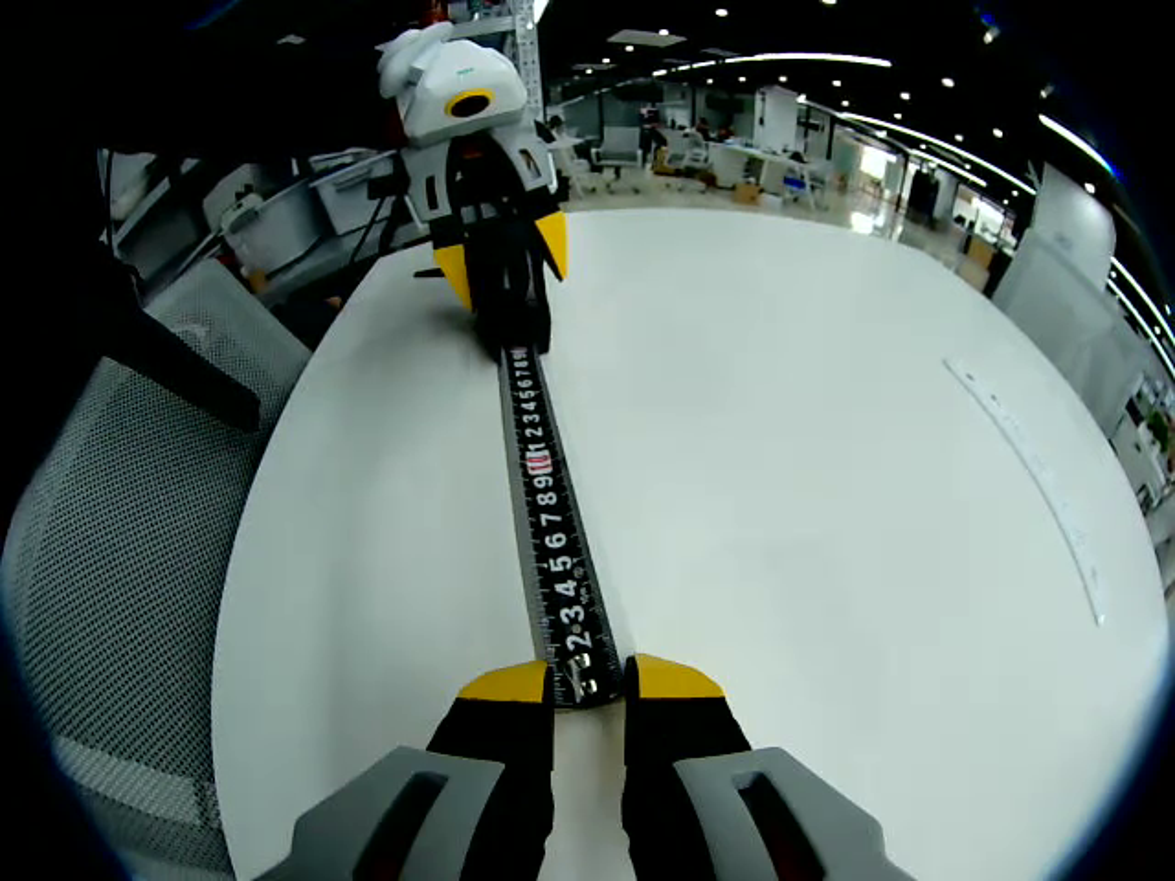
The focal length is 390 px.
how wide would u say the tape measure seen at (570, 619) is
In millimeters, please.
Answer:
25 mm.
